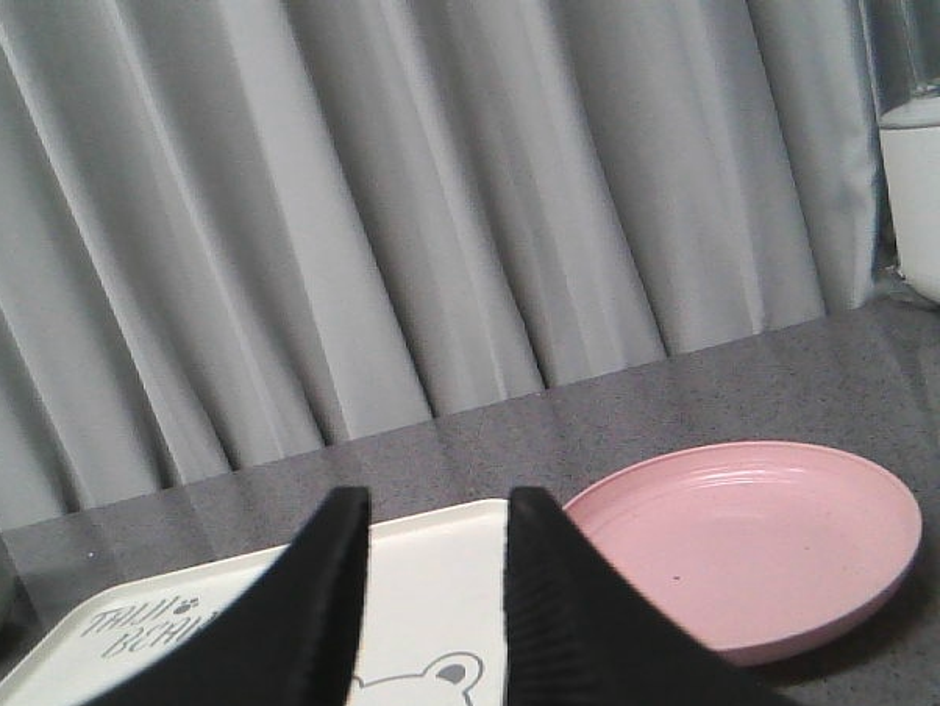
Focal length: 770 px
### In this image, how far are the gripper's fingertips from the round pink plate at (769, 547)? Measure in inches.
approx. 14.3 inches

